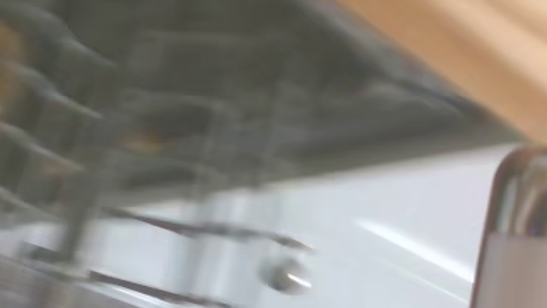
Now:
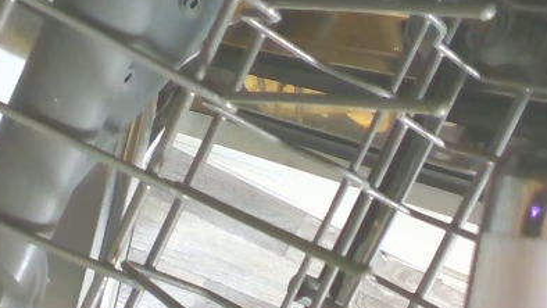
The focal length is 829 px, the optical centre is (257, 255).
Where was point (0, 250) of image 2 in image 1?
out of view
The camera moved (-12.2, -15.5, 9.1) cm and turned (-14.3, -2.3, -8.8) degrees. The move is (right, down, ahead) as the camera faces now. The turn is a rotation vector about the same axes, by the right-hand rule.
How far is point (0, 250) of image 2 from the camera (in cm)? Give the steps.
Same point in image 1: out of view, so can't triangulate
Estimated depth ≈ 25.3 cm
